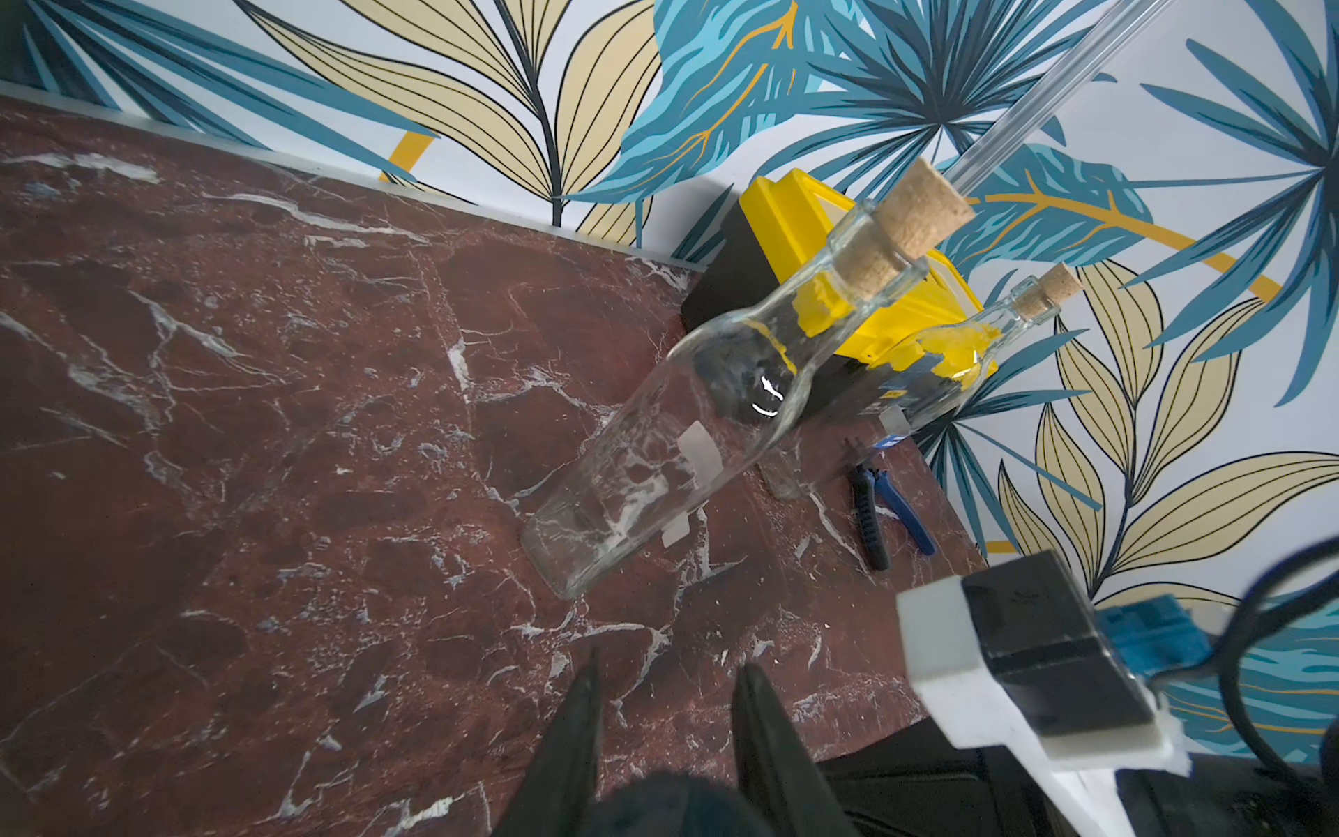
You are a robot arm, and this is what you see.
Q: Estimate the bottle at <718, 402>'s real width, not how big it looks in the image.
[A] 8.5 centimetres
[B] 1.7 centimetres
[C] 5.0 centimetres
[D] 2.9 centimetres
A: [C]
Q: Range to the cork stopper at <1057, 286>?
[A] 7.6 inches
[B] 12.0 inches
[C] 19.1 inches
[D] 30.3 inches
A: [B]
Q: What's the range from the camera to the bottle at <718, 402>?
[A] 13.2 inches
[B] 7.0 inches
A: [B]
